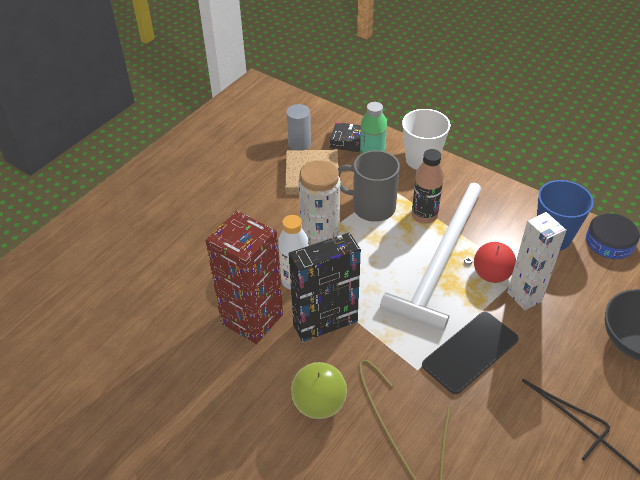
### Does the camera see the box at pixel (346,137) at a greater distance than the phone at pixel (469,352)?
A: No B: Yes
B

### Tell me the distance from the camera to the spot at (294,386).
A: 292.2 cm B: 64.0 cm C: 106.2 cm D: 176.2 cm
C

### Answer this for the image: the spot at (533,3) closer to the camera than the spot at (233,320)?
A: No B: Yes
A

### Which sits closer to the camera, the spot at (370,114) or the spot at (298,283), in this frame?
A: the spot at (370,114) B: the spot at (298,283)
B

